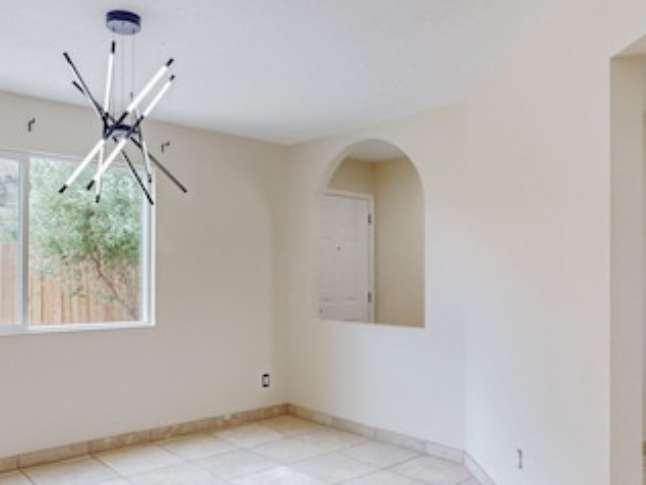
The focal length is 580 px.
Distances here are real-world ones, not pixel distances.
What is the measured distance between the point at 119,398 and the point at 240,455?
95 cm

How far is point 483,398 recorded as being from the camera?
147 inches

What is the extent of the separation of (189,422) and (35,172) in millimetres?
2215

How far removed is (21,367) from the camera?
11.2 ft

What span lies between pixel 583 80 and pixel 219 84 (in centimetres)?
194

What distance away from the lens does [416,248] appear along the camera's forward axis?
6.27 m

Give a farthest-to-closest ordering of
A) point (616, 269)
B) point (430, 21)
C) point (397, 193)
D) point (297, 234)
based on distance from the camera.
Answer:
point (397, 193), point (297, 234), point (430, 21), point (616, 269)

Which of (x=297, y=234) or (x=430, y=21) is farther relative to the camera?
(x=297, y=234)

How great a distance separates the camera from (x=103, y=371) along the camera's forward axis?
151 inches

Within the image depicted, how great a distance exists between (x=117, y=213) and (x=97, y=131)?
61 cm

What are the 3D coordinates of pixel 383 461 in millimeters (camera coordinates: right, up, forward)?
(380, -1495, 4026)

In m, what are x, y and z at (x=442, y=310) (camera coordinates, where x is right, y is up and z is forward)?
(0.79, -0.48, 4.25)

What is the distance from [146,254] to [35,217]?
2.91ft

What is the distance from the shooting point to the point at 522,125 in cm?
322

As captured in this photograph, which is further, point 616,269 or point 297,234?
point 297,234

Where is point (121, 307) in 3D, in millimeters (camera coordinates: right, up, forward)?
(-1512, -491, 4107)

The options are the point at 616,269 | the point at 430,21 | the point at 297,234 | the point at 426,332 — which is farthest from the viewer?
the point at 297,234

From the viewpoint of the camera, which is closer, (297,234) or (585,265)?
(585,265)

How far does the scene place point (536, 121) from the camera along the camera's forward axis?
10.00 feet

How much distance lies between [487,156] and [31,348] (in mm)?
3095

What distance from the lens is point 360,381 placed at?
15.3 feet

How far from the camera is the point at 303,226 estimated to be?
514 centimetres

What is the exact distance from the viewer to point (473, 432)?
3916mm
